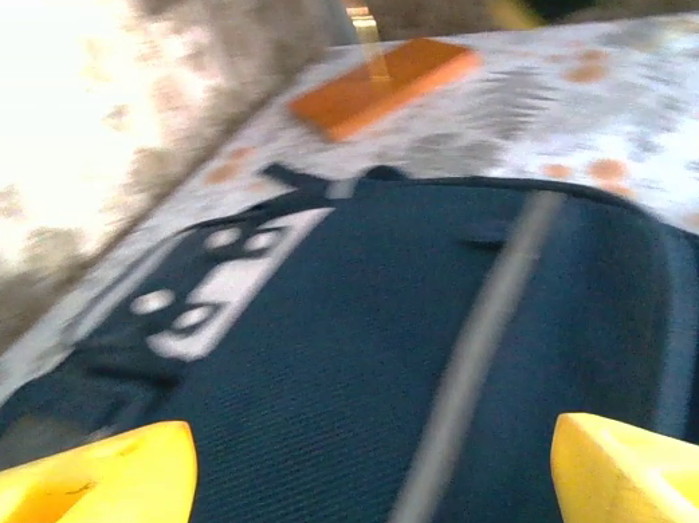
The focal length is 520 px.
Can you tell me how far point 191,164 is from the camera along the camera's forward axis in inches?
25.60

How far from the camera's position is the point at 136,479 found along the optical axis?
0.07m

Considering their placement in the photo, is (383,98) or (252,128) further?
(252,128)

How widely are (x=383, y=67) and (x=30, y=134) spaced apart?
15.65 inches

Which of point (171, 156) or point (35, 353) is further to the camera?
point (171, 156)

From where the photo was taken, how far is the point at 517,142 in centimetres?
47.9

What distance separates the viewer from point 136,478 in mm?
75

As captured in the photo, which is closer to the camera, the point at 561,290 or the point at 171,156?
the point at 561,290

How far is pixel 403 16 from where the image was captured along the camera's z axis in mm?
800

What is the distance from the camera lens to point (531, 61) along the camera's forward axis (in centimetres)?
59.1

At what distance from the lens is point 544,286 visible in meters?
0.18

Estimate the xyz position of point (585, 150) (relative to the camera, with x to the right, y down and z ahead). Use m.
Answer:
(0.203, -0.095, 0.440)

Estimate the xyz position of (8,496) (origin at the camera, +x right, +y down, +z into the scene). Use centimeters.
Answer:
(-4.6, 3.2, 7.1)

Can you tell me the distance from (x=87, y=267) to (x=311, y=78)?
396 mm

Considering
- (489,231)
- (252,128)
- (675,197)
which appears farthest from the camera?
(252,128)

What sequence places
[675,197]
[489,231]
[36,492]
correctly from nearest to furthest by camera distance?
[36,492]
[489,231]
[675,197]

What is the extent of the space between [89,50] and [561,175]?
471mm

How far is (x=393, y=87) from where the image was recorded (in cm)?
60.1

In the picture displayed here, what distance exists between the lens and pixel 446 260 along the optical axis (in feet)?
0.67

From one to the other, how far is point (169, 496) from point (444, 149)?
18.08 inches

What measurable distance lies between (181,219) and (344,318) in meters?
0.40

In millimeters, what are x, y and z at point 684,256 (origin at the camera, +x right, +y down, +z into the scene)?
(113, -2, 172)

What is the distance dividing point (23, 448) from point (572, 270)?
276mm
